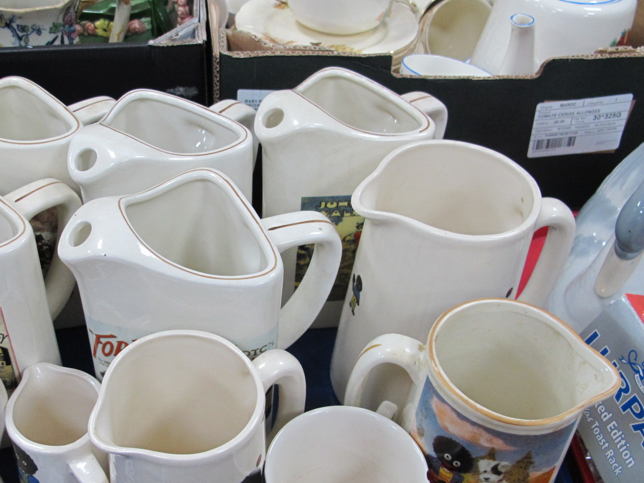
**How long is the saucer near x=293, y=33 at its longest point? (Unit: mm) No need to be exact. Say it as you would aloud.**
One hundred thirty-six millimetres

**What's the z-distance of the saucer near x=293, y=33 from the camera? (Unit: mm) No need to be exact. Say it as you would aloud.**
Seven hundred millimetres

